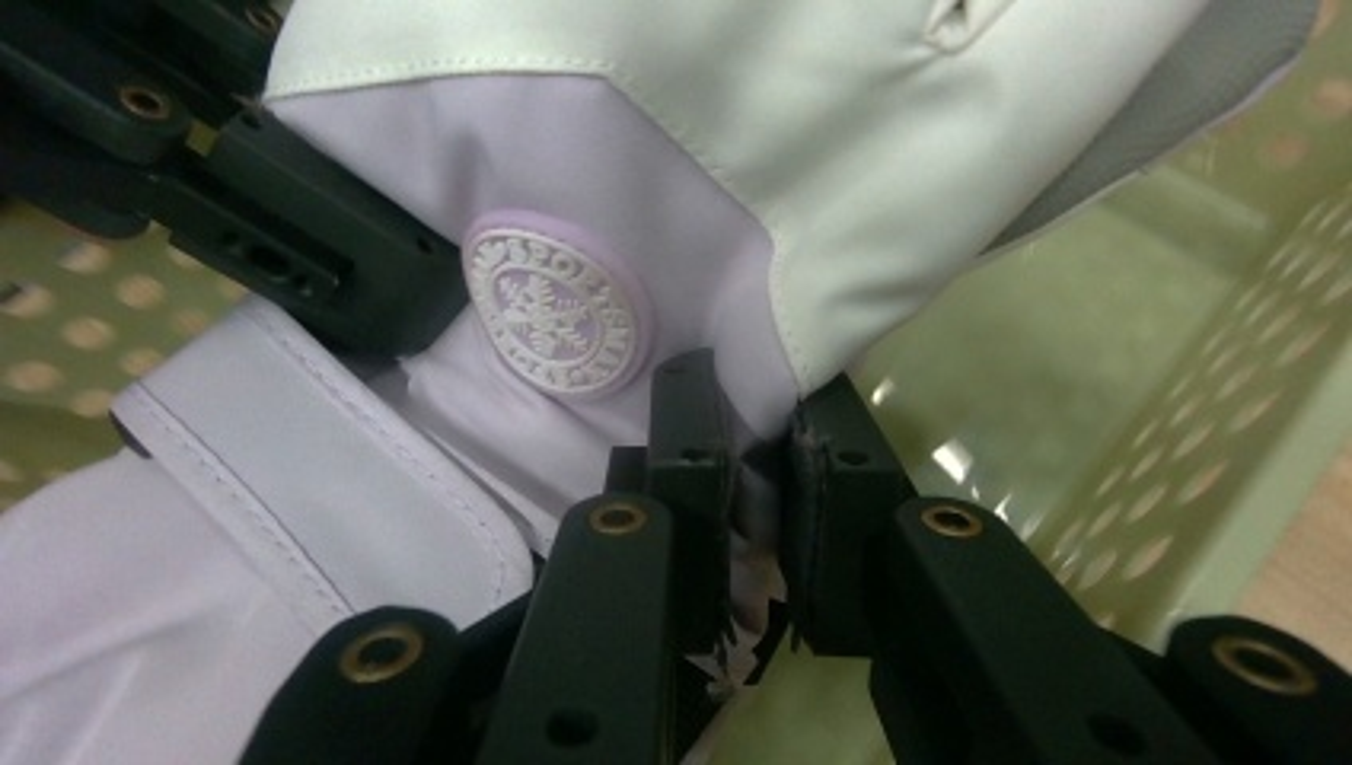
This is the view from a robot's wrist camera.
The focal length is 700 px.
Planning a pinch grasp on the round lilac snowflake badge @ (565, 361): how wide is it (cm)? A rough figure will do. A gripper closing on the round lilac snowflake badge @ (565, 361) needs an opening of about 3 centimetres.
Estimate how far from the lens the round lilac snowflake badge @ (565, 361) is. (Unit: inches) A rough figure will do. The round lilac snowflake badge @ (565, 361) sits 4 inches from the camera.
